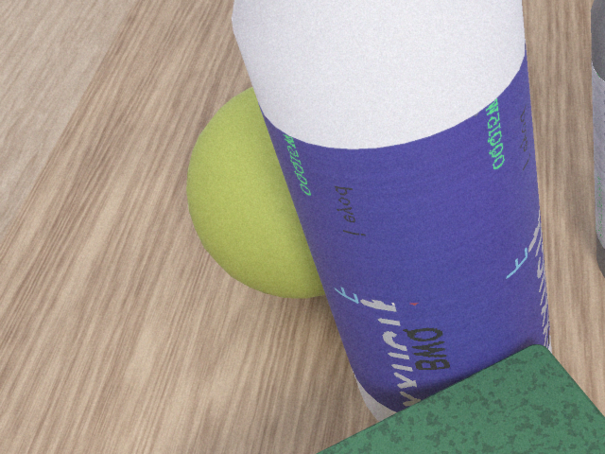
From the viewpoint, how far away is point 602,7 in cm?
23.0

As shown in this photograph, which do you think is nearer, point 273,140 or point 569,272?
point 273,140

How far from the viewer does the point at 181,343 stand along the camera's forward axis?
0.324 meters

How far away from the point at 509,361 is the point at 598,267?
83 millimetres

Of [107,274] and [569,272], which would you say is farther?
[107,274]

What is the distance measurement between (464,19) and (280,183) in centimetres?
11.3

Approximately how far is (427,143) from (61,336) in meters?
0.207

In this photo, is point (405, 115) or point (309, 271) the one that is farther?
point (309, 271)

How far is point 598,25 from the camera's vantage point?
0.232m

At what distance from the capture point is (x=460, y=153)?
189 millimetres

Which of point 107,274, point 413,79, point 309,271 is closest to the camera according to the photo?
point 413,79

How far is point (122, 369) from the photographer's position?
0.322 meters

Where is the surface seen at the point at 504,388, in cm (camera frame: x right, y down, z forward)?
(5.3, 4.2, 23.1)

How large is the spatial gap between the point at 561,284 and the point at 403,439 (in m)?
0.102

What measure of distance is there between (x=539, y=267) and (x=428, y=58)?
0.292 ft

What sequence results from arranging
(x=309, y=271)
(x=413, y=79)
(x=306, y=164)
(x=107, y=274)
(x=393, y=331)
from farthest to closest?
(x=107, y=274), (x=309, y=271), (x=393, y=331), (x=306, y=164), (x=413, y=79)

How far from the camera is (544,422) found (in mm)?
221

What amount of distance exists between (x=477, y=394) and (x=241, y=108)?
0.406 feet

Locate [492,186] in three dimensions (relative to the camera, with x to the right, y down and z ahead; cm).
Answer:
(4.4, -0.9, 20.0)

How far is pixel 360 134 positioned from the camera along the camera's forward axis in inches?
7.21

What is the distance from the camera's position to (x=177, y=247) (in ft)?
1.187

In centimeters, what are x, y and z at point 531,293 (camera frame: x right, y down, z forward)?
(6.2, 1.8, 23.6)

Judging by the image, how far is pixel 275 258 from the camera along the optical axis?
0.926ft
